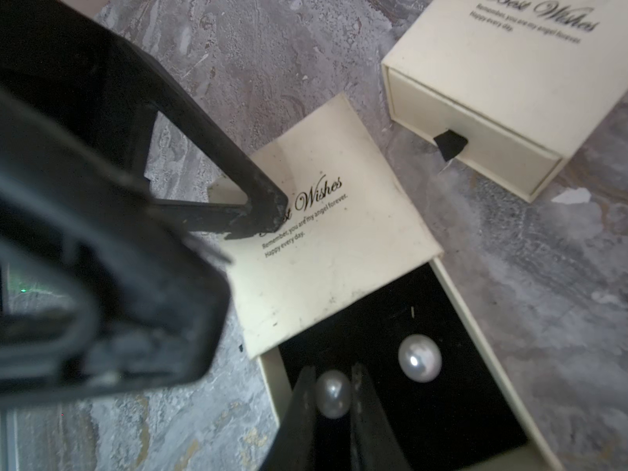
After a top-bottom mirror of this image, would the box located at (511,72) sit in the left or right half?
right
Which direction, left or right, would a camera pan that heads toward the box located at (511,72)?
right
